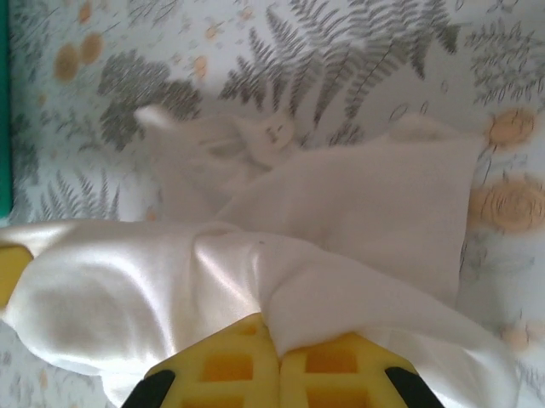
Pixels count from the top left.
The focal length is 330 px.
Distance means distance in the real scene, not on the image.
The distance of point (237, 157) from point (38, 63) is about 28.9 centimeters.
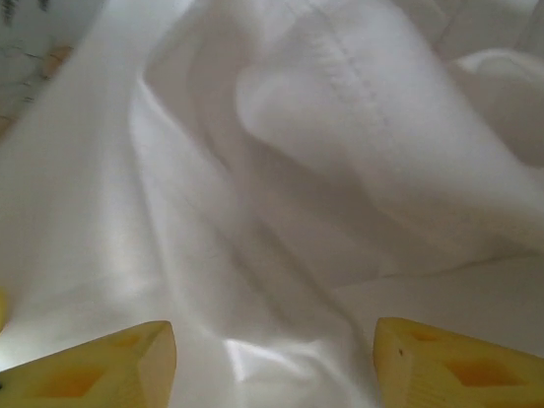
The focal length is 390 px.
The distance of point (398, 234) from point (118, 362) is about 9.1 centimeters.
